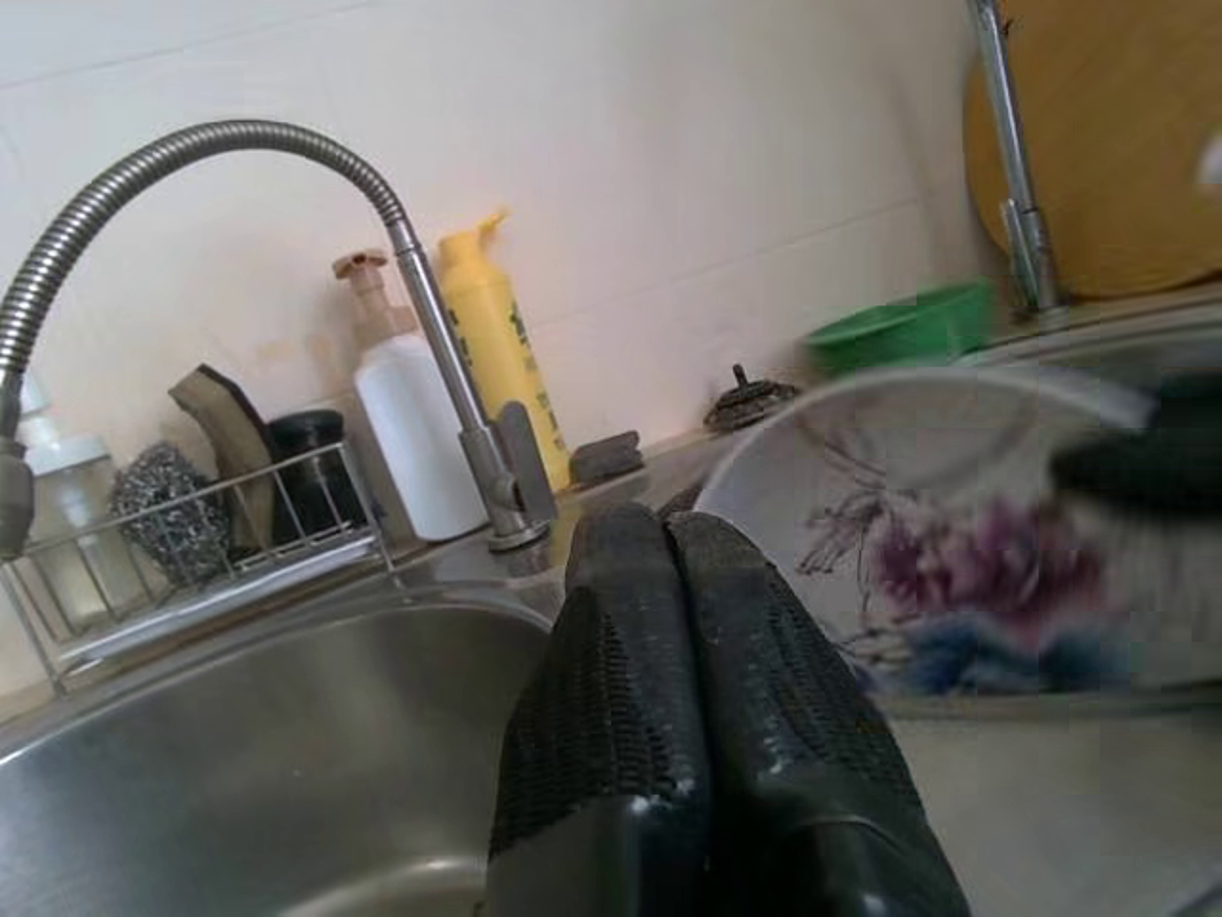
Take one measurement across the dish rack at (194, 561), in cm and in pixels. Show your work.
Actual span ~ 7.1 cm
Opposite edges: (172, 499), (217, 621)
Span in the image = sqrt((217 - 172)**2 + (621 - 499)**2) = 130 px
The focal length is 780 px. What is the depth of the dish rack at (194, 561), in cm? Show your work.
Depth = focal length * actual span / span in the image = 780 * 7.1 / 130 = 42.6 cm
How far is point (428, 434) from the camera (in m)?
0.468
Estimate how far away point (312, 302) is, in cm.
50.1
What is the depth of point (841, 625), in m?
0.280
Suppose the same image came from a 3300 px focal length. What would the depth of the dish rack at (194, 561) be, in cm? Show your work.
Depth = focal length * actual span / span in the image = 3300 * 7.1 / 130 = 180.2 cm
